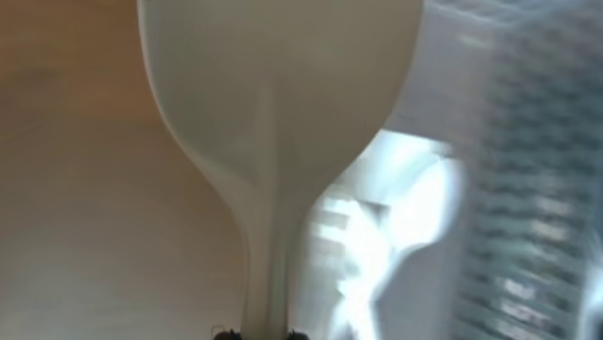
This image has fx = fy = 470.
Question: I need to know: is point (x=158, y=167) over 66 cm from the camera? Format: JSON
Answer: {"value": false}

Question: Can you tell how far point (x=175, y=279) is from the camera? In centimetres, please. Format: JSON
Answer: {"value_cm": 26.5}

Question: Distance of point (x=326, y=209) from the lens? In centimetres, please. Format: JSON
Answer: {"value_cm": 28.9}

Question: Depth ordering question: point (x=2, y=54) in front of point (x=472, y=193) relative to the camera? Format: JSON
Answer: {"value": true}

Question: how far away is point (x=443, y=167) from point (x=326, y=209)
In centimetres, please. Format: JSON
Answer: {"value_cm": 8.3}

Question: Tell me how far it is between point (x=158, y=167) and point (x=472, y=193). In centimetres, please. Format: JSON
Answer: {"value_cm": 19.9}

